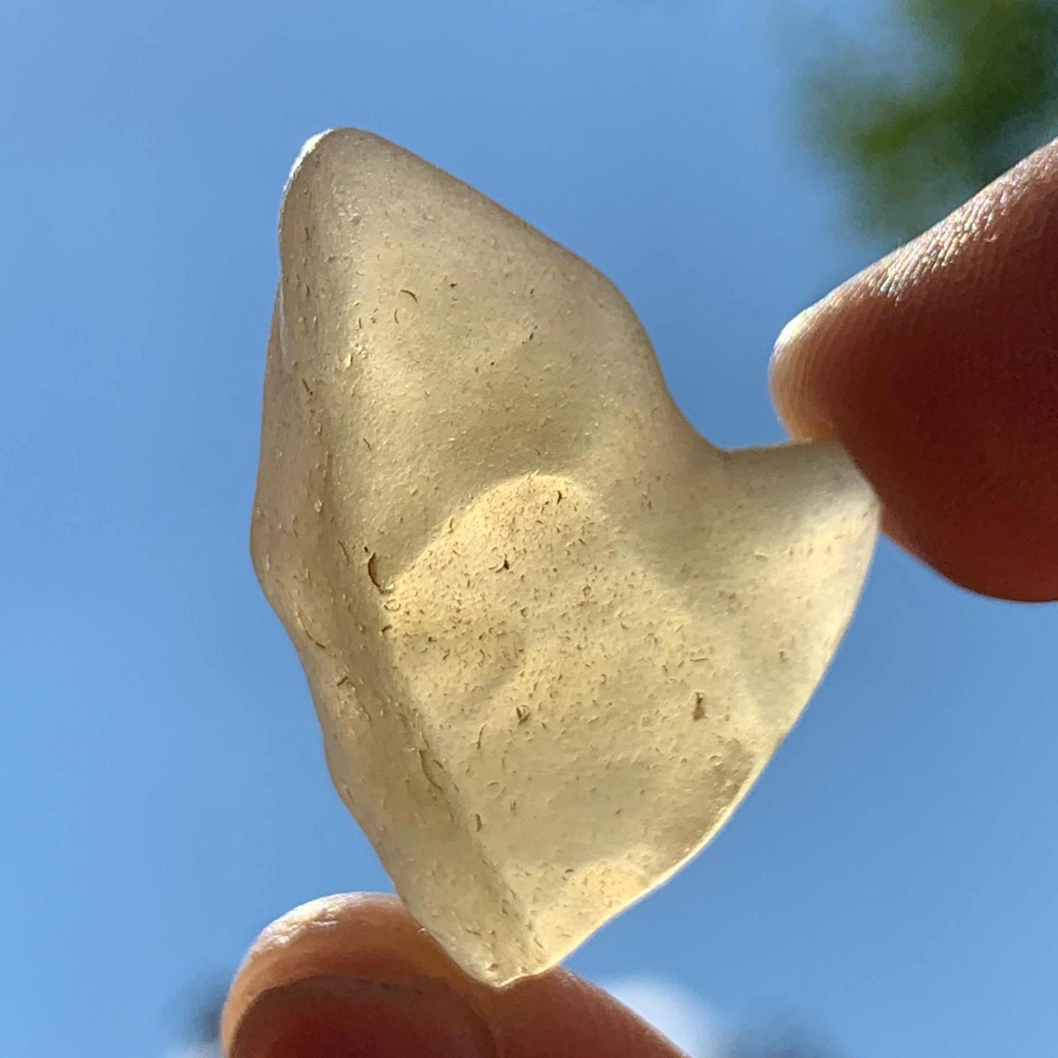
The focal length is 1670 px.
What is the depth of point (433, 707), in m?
0.091
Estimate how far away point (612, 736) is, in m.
0.094
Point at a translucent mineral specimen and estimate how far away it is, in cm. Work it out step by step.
Position in the image: (519, 562)
Endpoints: (348, 130), (640, 892)
Size in the image = sqrt((640 - 348)**2 + (892 - 130)**2) = 816 px
Physical size ~ 4.5 cm
Depth = focal length * physical size / size in the image = 1670 * 4.5 / 816 = 9.2 cm
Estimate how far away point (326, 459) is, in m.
0.087
